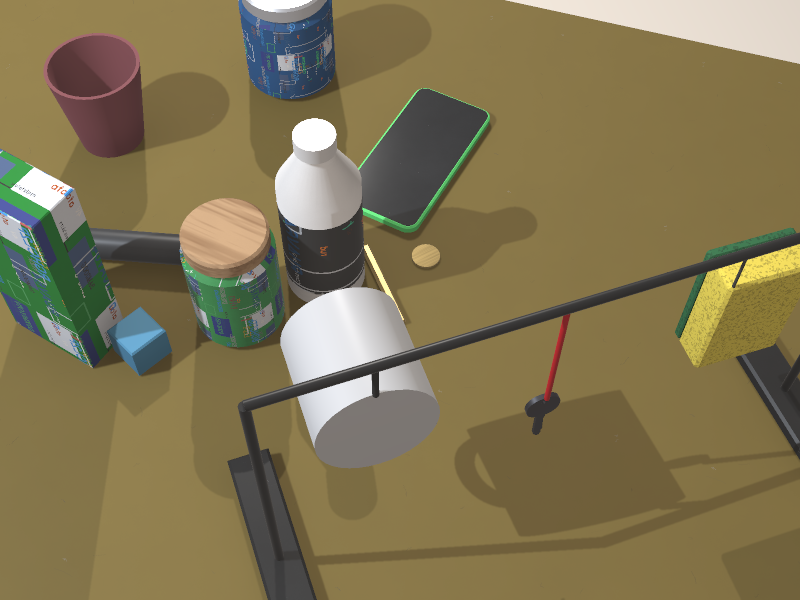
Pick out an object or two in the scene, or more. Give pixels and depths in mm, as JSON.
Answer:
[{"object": "sponge", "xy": [742, 307], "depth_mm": 650}, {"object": "block", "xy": [139, 341], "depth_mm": 787}]

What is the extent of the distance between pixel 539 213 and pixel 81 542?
439mm

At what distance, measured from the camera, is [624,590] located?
2.347 ft

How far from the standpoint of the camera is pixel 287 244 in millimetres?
798

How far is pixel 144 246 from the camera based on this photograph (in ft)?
2.773

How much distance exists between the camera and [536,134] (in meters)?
0.947

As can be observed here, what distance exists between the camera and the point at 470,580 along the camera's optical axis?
719 mm

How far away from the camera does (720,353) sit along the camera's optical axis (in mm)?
693

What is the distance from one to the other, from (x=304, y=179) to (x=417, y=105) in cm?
24.5

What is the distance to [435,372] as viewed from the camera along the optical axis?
809mm

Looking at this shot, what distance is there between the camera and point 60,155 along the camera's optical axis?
36.60 inches

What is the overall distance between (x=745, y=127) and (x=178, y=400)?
54.3cm

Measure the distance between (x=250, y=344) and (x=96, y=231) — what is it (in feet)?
0.519

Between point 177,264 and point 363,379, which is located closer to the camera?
point 363,379

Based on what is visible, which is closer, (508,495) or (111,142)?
(508,495)

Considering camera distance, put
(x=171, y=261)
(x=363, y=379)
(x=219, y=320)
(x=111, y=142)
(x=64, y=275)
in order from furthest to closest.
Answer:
(x=111, y=142)
(x=171, y=261)
(x=219, y=320)
(x=64, y=275)
(x=363, y=379)

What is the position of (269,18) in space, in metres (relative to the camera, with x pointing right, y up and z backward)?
(-0.108, 0.232, -0.891)

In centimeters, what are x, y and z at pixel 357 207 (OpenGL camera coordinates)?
(-3.0, 6.6, -77.1)
